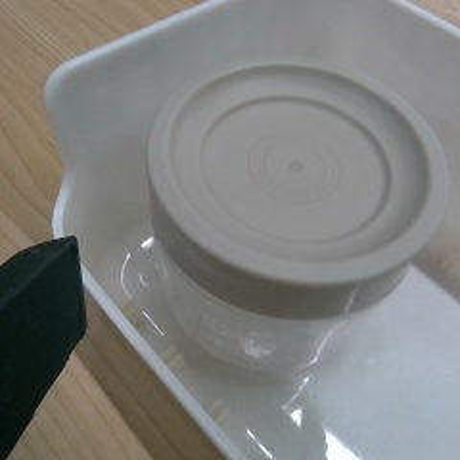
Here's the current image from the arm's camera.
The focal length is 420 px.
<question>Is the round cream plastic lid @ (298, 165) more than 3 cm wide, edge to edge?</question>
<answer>Yep.</answer>
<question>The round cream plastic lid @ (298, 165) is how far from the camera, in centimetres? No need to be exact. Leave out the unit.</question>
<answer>11</answer>
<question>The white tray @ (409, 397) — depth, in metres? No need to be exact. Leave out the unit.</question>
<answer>0.16</answer>
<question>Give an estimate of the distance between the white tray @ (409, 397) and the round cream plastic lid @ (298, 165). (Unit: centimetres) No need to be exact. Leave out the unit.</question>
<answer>11</answer>
